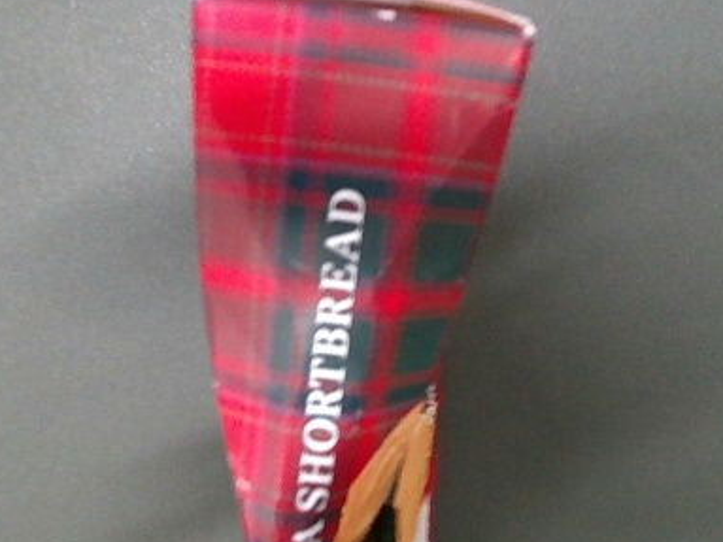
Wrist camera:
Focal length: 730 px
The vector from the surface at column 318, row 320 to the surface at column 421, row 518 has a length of 5.6 cm.
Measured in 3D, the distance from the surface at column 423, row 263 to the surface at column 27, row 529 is 18.6 cm.
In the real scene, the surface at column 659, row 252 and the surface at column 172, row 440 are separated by 15.0 cm, point to point.
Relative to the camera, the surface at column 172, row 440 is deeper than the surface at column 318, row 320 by 12.0 cm.
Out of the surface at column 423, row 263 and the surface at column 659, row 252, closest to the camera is the surface at column 423, row 263.
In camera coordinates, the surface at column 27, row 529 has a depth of 22.3 cm.
